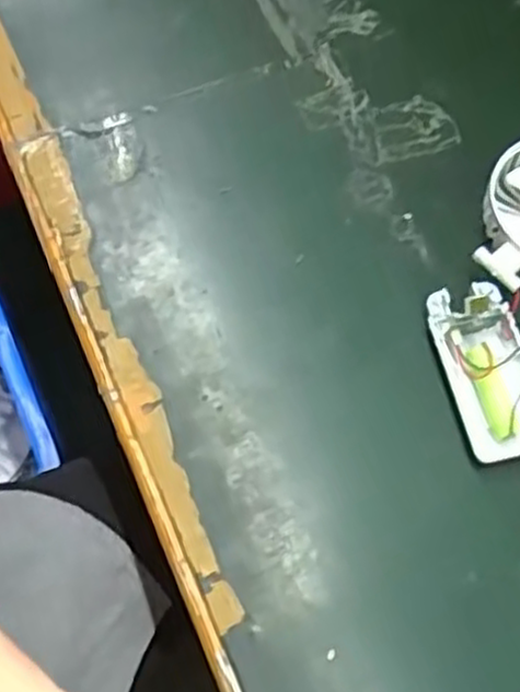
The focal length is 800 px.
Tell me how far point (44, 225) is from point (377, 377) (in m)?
0.211

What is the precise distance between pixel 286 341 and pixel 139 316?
0.083m

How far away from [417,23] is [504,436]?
28.9 cm

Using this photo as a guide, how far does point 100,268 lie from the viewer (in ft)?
1.499

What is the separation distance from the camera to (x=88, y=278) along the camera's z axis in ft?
1.491

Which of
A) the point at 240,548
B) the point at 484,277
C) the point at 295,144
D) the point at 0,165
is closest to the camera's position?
the point at 240,548

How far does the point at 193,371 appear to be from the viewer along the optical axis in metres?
0.436

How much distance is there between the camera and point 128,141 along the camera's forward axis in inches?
19.23

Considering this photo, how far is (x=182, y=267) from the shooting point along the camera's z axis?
45.5 cm

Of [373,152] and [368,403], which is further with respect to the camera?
[373,152]

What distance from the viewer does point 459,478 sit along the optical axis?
1.360 ft

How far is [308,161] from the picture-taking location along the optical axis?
0.487m

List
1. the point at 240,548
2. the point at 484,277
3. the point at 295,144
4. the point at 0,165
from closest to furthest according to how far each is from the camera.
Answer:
the point at 240,548, the point at 484,277, the point at 295,144, the point at 0,165

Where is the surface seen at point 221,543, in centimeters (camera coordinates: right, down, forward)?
(-1.9, 9.8, 40.2)

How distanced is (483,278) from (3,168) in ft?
2.719

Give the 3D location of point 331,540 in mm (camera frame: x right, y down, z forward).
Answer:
(36, 97, 405)

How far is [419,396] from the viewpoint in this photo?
42.7 centimetres

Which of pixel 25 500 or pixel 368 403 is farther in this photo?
pixel 25 500

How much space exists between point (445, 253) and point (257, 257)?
0.108 m

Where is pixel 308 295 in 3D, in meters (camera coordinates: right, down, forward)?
(0.027, -0.028, 0.449)

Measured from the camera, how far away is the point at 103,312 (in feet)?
1.470

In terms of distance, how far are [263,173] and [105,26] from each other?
0.487ft

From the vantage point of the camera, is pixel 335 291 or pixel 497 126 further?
pixel 497 126
